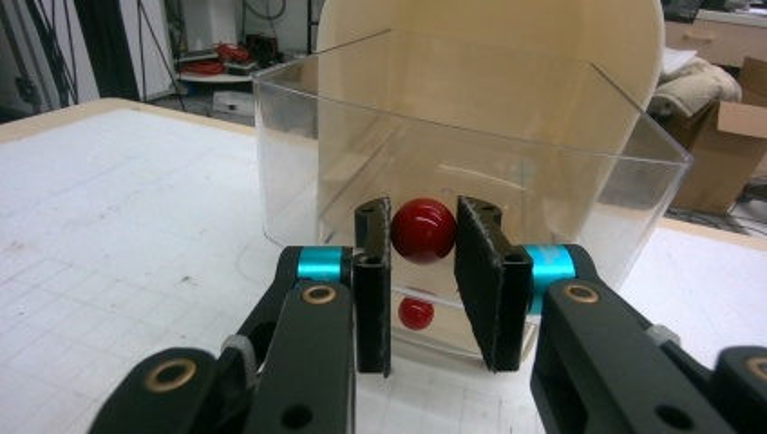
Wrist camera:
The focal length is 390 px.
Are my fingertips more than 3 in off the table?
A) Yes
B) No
A
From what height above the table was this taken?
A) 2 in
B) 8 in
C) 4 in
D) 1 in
B
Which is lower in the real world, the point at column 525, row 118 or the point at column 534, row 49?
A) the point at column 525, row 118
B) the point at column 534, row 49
A
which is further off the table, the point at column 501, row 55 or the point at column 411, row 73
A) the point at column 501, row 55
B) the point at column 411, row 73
A
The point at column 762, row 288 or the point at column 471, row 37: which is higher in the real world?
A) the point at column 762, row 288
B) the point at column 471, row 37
B
